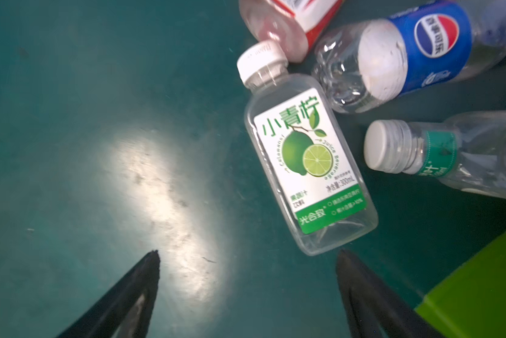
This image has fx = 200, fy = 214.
From this photo, how wide is the lime-label bottle at 307,160? Answer: Around 62 mm, I'd say.
How long is the lime-label bottle at 307,160 please? Answer: close to 158 mm
How far is the lime-label bottle at 307,160 from the blue-label bottle at 424,40? Answer: 103 mm or so.
What's the distance from my viewpoint to the lime-label bottle at 307,160? Answer: Roughly 153 mm from the viewpoint.
